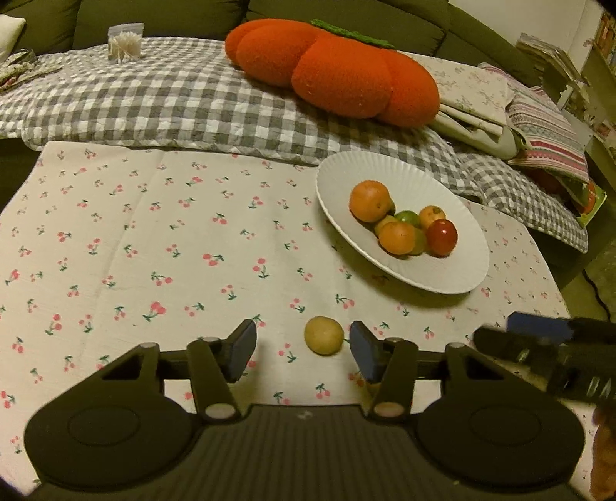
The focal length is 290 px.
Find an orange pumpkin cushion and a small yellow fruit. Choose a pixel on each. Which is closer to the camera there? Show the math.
Orange pumpkin cushion: at (338, 73), depth ≈ 28.8 cm
Small yellow fruit: at (324, 335), depth ≈ 19.0 cm
Depths: 19.0 < 28.8
Closer: small yellow fruit
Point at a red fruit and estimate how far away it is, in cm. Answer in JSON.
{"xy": [442, 237], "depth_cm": 27.0}
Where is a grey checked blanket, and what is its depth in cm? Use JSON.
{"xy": [153, 100], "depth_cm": 28.4}
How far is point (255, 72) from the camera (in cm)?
31.8
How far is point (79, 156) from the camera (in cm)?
25.6
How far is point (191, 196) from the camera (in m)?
0.270
